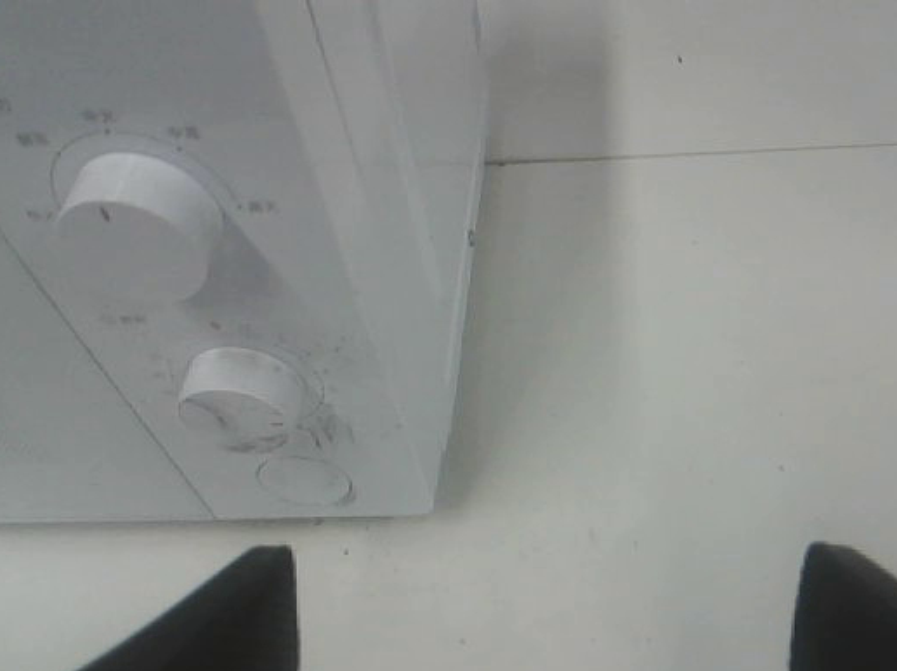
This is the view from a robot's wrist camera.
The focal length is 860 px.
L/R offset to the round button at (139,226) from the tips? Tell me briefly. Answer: Maybe 9.8 cm left.
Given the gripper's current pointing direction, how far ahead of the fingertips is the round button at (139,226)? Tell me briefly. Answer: 11.6 cm ahead.
